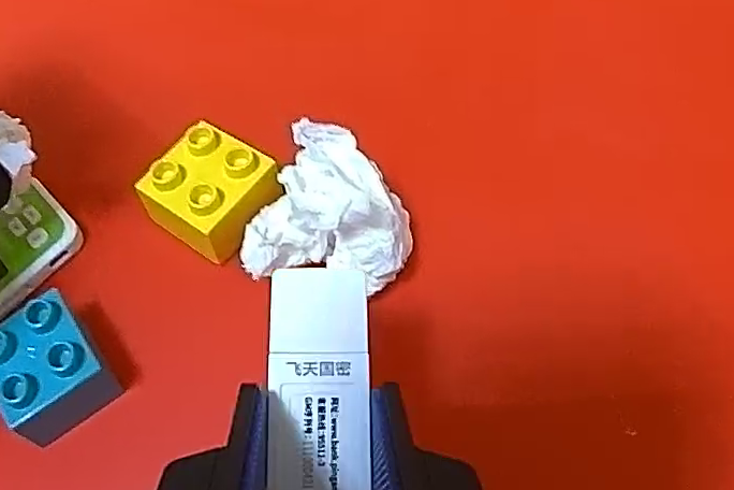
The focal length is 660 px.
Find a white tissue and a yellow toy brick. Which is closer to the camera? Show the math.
White tissue: pixel (334, 213), depth ≈ 16.5 cm
Yellow toy brick: pixel (208, 184), depth ≈ 18.6 cm
Comparison: 16.5 < 18.6
Closer: white tissue
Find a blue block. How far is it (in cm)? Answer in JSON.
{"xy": [42, 369], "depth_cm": 16.4}
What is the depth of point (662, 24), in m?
0.239
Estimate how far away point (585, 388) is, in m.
0.166
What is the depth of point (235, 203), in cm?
18.7
